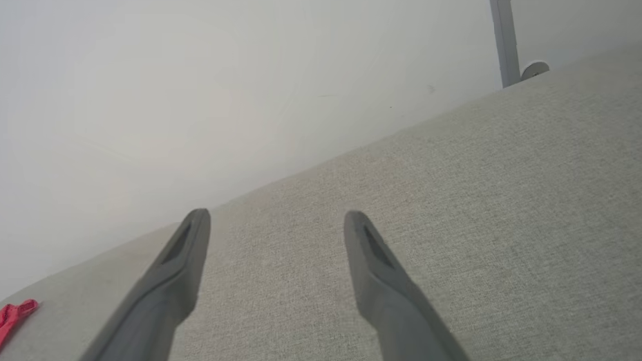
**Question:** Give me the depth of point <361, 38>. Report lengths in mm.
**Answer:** 479mm

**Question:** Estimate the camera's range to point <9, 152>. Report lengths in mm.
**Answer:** 513mm

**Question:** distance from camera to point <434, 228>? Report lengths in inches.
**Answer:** 10.3in

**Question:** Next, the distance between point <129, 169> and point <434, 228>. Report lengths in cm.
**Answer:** 50.7cm

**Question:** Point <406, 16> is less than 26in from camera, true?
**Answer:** yep

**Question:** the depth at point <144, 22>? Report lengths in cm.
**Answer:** 43.3cm

